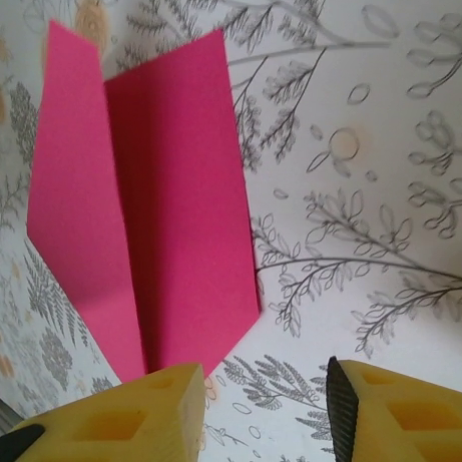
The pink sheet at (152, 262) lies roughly 0.101 m from the fingertips.
